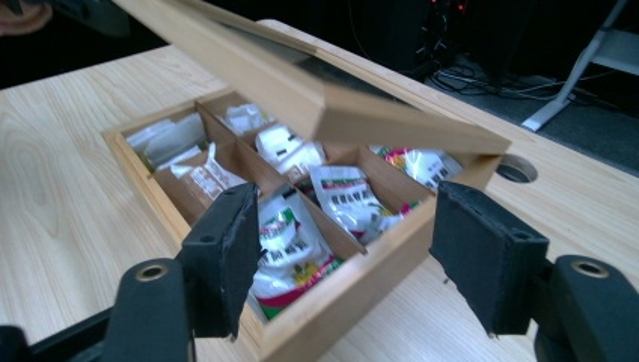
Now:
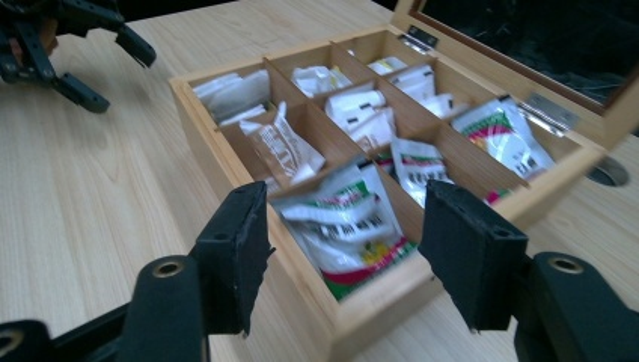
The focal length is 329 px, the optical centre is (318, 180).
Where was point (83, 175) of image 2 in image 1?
[20, 234]
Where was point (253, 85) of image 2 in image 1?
[187, 128]
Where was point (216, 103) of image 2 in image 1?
[151, 149]
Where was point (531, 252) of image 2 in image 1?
hidden
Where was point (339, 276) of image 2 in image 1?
[273, 300]
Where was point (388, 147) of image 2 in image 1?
[310, 174]
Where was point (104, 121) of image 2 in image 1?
[42, 176]
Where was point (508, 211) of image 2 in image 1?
[417, 220]
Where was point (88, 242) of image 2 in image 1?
[26, 302]
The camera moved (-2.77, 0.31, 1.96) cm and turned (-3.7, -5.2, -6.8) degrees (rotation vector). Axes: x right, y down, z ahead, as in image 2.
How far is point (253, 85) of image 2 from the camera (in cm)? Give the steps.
Match in image 1: (187, 128)
Lens distortion: small
With the camera's turn undone = (187, 128) rotated by (3.7, 5.2, 6.8) degrees = (227, 95)
Parallax in x = 227 - 253 = -26 px
Pixels from centre = 227 - 318 = -91 px
Depth = (focal length × move right - pixels from centre × move ahead) / parallax = (329 × (-2.77) - (-91) × 1.96) / (-26) = (-911.33 - (-178.36)) / (-26) = -732.97 / (-26) = 28.2 cm
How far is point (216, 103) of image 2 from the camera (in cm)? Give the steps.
Match in image 1: (151, 149)
Lens distortion: small
With the camera's turn undone = (151, 149) rotated by (3.7, 5.2, 6.8) degrees = (191, 112)
Parallax in x = 191 - 216 = -25 px
Pixels from centre = 191 - 318 = -127 px
Depth = (focal length × move right - pixels from centre × move ahead) / parallax = (329 × (-2.77) - (-127) × 1.96) / (-25) = (-911.33 - (-248.92)) / (-25) = -662.41 / (-25) = 26.5 cm
